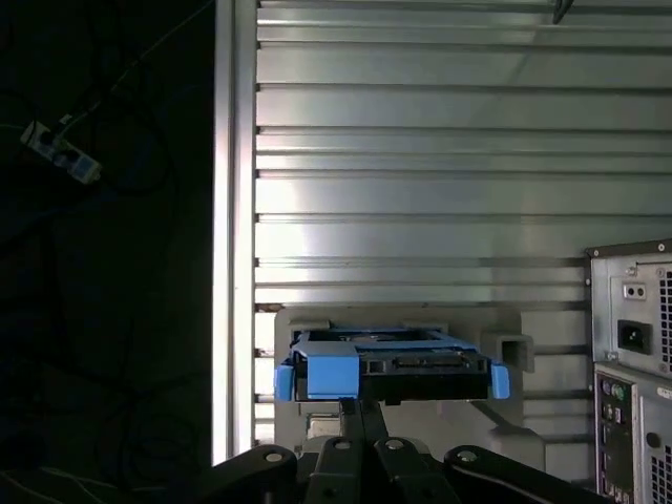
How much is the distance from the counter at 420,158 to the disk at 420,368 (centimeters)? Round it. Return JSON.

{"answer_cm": 22}

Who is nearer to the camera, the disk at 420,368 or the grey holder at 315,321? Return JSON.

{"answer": "disk"}

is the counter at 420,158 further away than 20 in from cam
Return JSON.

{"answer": false}

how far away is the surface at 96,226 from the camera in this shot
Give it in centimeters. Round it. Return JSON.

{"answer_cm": 118}

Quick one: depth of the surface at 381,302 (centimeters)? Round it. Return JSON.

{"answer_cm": 37}

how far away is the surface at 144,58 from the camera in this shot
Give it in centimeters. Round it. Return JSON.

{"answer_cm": 121}

